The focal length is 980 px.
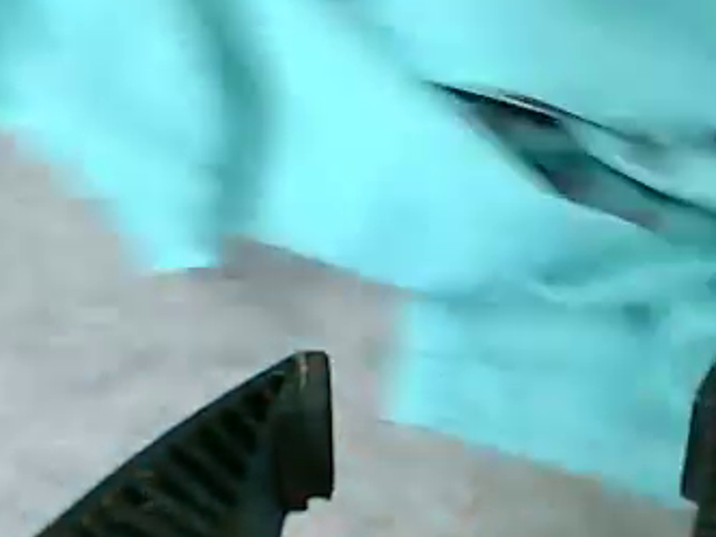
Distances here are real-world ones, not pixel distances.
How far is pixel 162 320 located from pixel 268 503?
17.6 cm

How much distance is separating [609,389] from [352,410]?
0.074 m

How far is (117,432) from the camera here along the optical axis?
29.2 centimetres

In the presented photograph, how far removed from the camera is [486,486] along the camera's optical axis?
291mm

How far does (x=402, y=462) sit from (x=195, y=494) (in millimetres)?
193

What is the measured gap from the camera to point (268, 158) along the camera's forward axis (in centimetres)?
24.9

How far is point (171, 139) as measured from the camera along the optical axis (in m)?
0.245

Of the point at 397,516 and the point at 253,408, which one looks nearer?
the point at 253,408

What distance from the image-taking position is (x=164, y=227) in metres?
0.247

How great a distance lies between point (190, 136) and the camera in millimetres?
243

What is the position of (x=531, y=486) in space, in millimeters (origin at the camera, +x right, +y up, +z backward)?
(51, -64, -291)

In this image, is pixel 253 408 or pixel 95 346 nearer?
pixel 253 408

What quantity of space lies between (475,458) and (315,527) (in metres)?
0.052

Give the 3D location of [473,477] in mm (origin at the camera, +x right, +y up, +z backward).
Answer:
(34, -61, -291)

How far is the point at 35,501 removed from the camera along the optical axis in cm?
29.5

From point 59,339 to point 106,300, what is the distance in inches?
0.70

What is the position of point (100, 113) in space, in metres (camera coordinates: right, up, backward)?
(-0.065, 0.039, -0.248)

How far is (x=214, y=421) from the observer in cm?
11.6

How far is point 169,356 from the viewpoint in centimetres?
28.8

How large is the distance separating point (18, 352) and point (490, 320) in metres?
0.136
